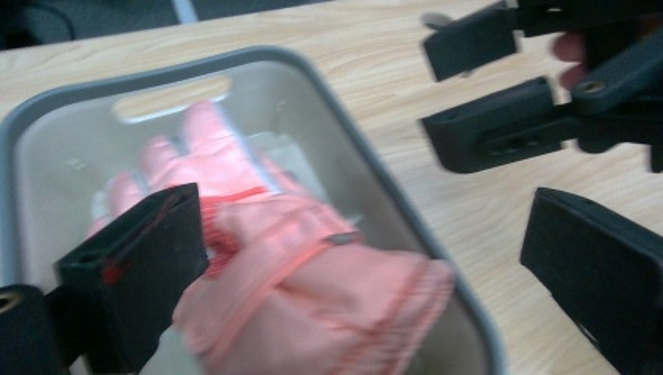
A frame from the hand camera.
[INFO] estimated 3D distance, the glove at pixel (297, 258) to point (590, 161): 0.377 m
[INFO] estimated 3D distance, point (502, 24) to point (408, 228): 0.113 m
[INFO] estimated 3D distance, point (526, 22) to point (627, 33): 0.037 m
